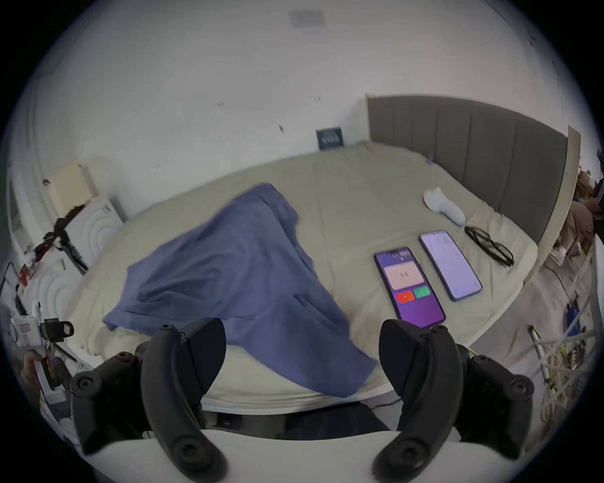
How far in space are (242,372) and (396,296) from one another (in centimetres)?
26.5

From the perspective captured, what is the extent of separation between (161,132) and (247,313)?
1393 mm

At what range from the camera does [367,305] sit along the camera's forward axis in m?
0.26

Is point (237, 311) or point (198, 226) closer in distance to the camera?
point (237, 311)

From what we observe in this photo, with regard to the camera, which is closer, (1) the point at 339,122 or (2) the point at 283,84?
(2) the point at 283,84

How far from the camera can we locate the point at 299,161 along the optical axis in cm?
87.8

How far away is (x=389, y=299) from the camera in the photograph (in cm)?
25.8

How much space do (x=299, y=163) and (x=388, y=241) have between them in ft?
2.18

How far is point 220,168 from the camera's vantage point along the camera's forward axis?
1100mm

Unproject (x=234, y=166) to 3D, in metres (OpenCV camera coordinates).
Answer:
(-0.469, -0.522, 1.110)

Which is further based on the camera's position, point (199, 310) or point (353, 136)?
point (353, 136)

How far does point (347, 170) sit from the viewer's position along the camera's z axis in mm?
641

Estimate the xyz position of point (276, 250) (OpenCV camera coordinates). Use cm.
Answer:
(-5.6, 1.9, 37.9)

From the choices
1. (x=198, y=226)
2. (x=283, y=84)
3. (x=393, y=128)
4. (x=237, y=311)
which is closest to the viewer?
(x=237, y=311)

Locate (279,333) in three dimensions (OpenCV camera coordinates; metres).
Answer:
(-0.034, 0.135, 0.240)

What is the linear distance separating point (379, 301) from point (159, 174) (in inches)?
61.56

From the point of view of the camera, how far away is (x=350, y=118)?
100.1 centimetres

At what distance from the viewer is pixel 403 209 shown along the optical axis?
0.41m

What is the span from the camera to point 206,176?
1.12 metres

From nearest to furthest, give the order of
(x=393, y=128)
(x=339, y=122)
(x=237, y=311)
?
(x=237, y=311), (x=393, y=128), (x=339, y=122)

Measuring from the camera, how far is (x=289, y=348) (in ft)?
0.72

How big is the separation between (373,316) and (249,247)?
295 mm

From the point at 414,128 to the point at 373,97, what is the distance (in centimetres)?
44.7
